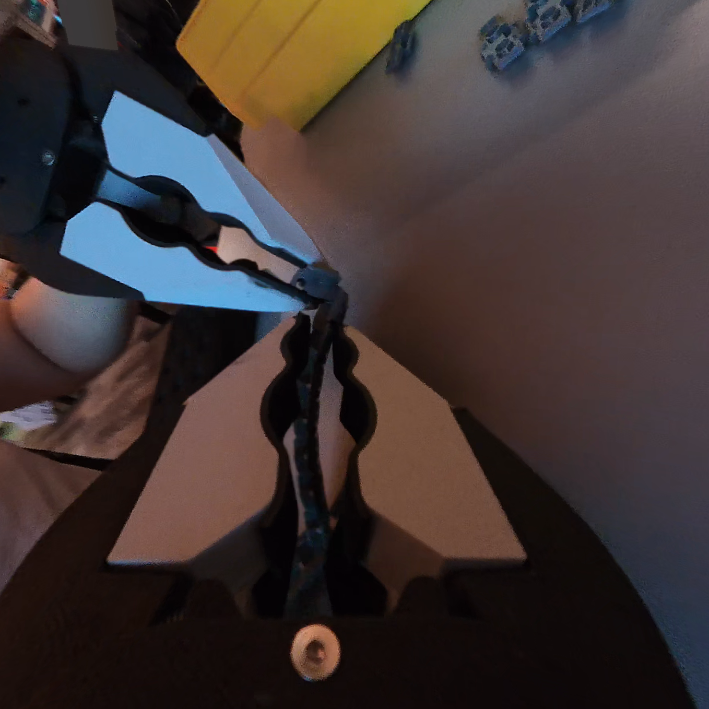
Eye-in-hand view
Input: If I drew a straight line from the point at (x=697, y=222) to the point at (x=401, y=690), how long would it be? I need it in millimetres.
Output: 131 mm
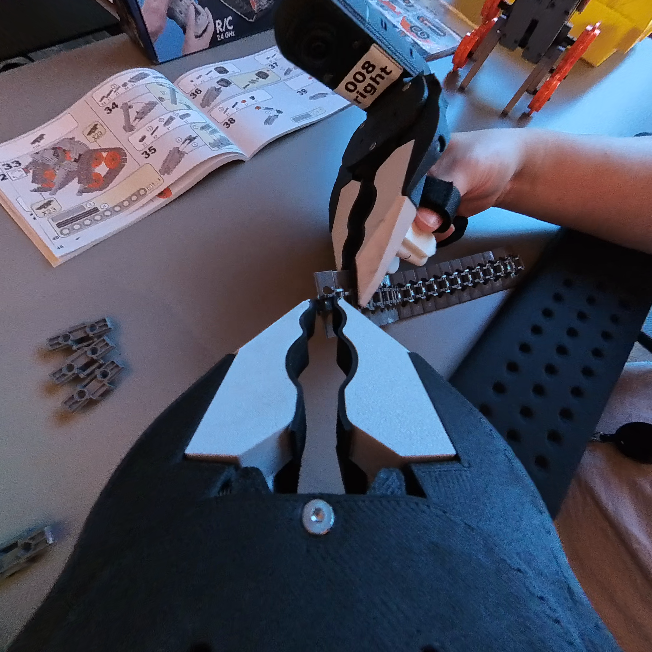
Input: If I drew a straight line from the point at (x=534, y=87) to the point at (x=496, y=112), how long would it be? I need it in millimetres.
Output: 47 mm
